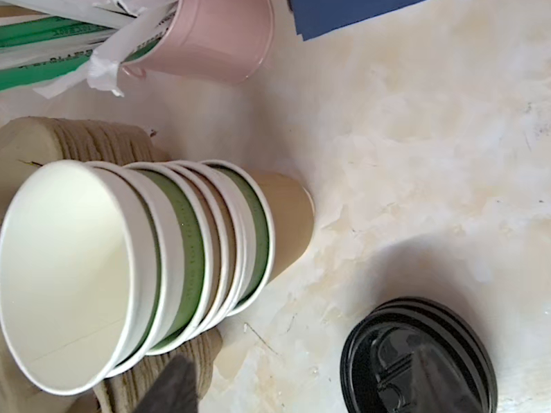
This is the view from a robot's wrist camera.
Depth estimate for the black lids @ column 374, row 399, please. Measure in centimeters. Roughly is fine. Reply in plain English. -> Estimated at 33 centimetres.
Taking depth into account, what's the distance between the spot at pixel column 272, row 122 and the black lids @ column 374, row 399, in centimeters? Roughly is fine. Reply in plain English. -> 20 centimetres
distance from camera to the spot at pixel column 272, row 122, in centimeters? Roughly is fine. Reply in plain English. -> About 38 centimetres.
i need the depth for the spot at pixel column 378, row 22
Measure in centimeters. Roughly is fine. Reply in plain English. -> Looks like 33 centimetres.
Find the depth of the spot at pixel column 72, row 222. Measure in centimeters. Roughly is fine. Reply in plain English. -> Roughly 23 centimetres from the viewpoint.
